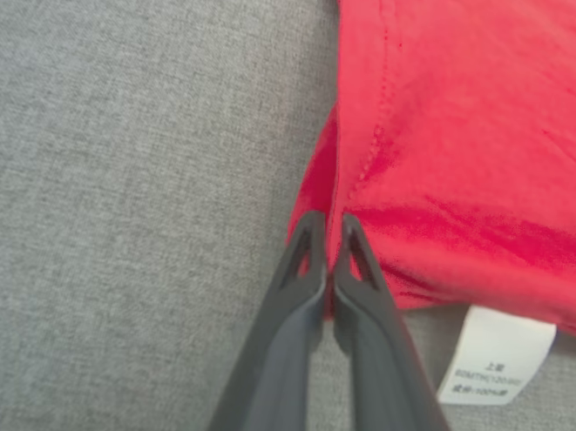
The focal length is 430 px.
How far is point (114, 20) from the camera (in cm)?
13.6
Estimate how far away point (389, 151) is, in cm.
13.9
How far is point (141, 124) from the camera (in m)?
0.125
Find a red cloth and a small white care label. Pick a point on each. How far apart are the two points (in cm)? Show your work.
Red cloth: at (569, 181), depth ≈ 15.5 cm
Small white care label: at (503, 346), depth ≈ 12.6 cm
Difference in the image plane ≈ 6.3 cm
Depth difference = 15.5 - 12.6 = 2.9 cm
Total distance = √(difference in the image plane² + depth difference²) = √(6.3² + 2.9²) = 6.9 cm
